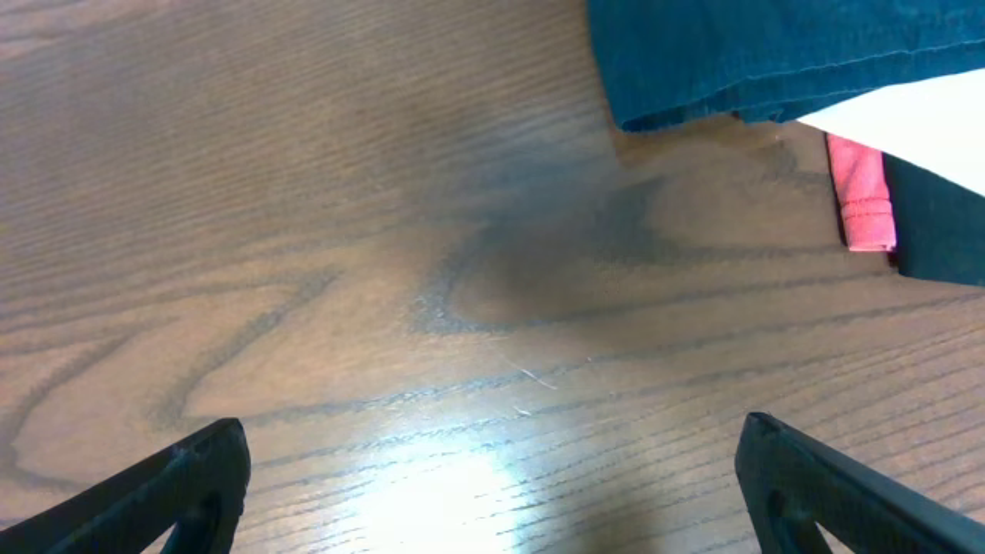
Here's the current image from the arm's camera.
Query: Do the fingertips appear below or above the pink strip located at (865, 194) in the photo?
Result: In the photo, the fingertips are below the pink strip located at (865, 194).
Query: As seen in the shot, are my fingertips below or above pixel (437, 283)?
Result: The fingertips appear below pixel (437, 283) in the shot.
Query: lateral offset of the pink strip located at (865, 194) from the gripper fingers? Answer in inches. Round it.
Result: I need to move sideways to line up with the pink strip located at (865, 194), and the move is 6 inches right.
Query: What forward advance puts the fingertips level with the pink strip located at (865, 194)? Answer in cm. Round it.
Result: The fingertips would draw even with the pink strip located at (865, 194) after a forward move of 13 centimeters.
